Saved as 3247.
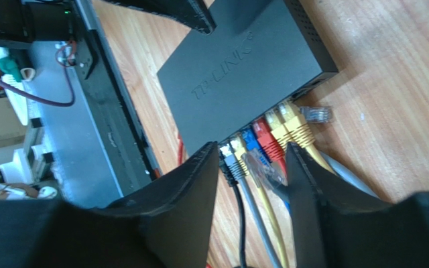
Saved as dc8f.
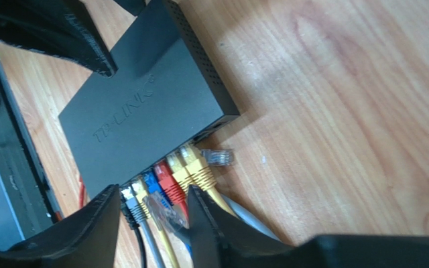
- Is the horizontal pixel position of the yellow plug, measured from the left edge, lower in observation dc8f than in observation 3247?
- yes
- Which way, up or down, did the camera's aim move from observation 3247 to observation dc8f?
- up
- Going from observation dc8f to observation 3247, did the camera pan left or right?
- left
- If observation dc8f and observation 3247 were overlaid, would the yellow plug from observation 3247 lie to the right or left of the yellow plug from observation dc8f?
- right
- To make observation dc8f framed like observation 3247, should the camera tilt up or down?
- down
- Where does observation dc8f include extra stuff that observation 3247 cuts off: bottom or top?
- top
